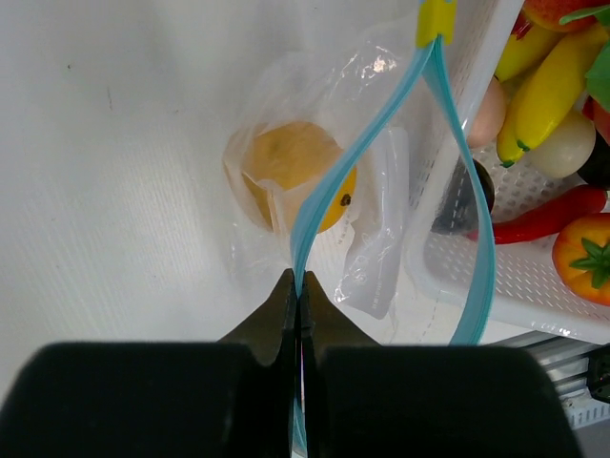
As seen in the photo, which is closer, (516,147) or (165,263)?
(516,147)

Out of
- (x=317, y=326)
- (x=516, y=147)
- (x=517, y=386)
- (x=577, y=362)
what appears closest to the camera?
(x=517, y=386)

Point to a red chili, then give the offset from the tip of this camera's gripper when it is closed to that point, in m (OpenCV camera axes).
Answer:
(543, 215), offset (0.220, -0.035, 0.189)

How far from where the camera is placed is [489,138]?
28.5 centimetres

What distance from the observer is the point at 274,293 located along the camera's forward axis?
0.385 ft

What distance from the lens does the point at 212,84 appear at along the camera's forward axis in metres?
0.28

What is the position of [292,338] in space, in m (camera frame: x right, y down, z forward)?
(-0.003, 0.024, 0.086)

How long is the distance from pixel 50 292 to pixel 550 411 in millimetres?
363

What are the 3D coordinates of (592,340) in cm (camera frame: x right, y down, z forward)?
(22.7, 8.5, 29.2)

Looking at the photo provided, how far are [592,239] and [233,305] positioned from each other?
1.012 ft

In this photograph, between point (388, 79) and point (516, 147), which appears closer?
point (516, 147)

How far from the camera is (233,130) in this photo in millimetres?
294

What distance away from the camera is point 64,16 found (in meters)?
0.25

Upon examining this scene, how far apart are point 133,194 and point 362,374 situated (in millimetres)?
302

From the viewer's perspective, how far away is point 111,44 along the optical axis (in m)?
0.26

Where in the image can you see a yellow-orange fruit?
[286,183]

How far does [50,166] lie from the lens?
10.92 inches

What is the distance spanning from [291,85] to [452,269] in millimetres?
189

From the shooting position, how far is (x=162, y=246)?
12.31 inches
